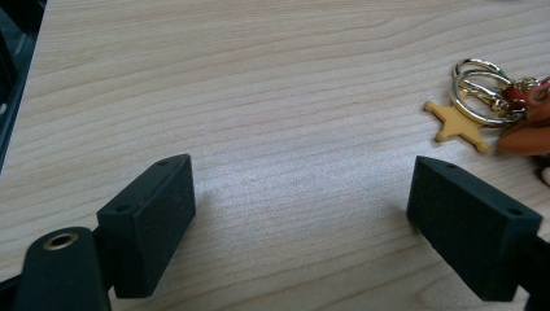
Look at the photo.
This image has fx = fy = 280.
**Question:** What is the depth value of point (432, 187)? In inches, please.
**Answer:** The camera is 3.1 inches from point (432, 187).

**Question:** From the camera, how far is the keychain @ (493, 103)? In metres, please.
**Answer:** 0.123 metres from the camera.

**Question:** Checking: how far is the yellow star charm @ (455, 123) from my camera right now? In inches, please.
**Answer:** Approximately 4.6 inches.

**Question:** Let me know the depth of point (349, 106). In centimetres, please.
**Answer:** Point (349, 106) sits about 12.5 centimetres away.

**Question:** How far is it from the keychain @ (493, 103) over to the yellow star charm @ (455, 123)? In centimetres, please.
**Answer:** Around 2.3 centimetres.

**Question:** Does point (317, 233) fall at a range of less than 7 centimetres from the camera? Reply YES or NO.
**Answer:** NO

